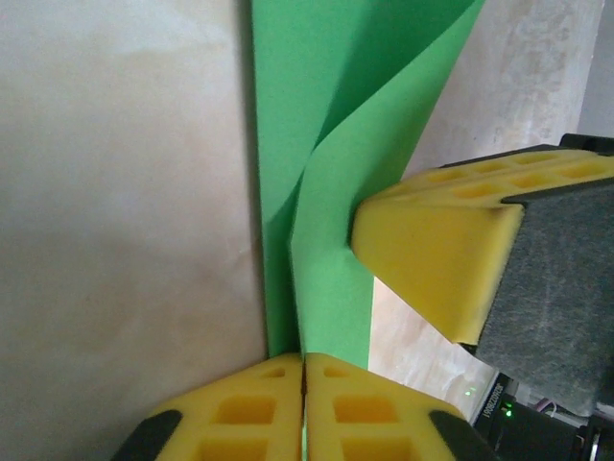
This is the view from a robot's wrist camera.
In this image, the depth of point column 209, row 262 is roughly 0.070 m.
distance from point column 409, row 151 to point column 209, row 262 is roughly 0.067 m
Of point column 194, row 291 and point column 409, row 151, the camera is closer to point column 194, row 291.
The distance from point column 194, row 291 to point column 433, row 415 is 0.047 m.
